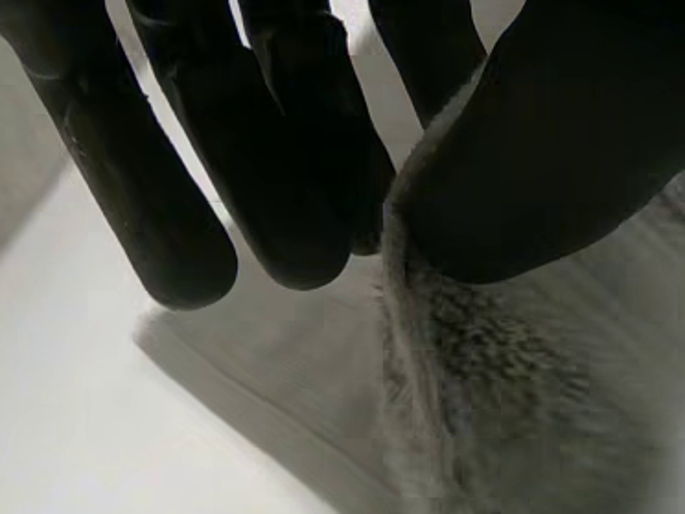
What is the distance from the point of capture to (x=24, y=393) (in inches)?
21.31

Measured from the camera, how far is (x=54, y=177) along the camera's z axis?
722 millimetres

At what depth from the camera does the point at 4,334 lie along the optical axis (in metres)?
0.614

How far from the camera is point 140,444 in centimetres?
42.1

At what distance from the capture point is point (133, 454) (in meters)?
0.420

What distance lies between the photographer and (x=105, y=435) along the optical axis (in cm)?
45.0

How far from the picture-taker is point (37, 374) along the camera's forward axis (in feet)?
1.788

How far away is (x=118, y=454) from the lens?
1.411 feet
